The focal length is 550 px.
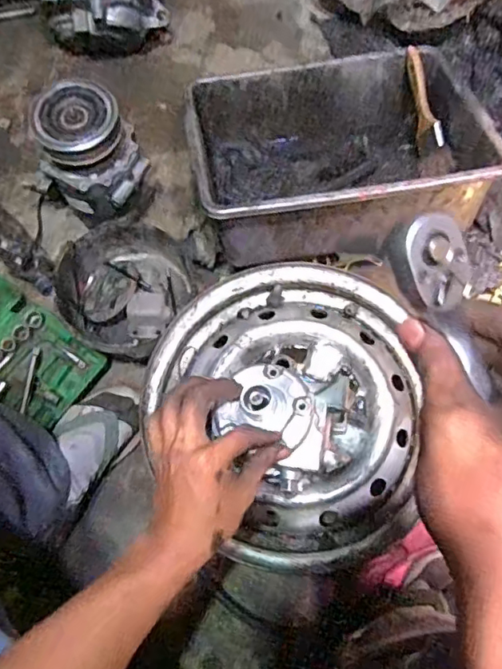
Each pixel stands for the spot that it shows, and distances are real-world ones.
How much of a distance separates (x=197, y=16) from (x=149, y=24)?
0.127 m

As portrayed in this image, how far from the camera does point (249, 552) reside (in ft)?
1.940

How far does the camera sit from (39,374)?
0.780 m

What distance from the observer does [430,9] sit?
90.3cm

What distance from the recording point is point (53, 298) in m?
0.815

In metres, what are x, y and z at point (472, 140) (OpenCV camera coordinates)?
(0.300, -0.261, 0.765)

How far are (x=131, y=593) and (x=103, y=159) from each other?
22.63 inches

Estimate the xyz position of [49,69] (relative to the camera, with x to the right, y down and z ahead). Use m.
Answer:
(-0.347, -0.452, 0.989)

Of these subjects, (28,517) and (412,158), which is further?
(412,158)

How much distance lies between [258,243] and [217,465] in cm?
37.7

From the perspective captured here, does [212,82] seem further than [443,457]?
Yes

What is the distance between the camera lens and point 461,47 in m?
0.898

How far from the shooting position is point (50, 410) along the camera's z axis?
2.479 ft

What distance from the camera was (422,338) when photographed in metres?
0.257

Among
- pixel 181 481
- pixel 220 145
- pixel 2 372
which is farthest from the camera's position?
pixel 220 145

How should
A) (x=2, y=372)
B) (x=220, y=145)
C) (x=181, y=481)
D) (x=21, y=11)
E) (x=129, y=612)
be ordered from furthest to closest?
(x=21, y=11) > (x=220, y=145) > (x=2, y=372) > (x=181, y=481) > (x=129, y=612)

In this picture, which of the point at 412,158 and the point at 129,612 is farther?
the point at 412,158

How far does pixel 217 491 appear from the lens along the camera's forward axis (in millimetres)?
422

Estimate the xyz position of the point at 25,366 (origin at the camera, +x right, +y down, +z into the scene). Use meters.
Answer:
(-0.317, 0.047, 0.783)

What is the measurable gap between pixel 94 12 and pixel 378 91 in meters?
0.452

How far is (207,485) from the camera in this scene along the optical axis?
0.420 meters

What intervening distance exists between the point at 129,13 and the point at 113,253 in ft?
1.261

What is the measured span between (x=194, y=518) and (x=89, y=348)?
43.3cm
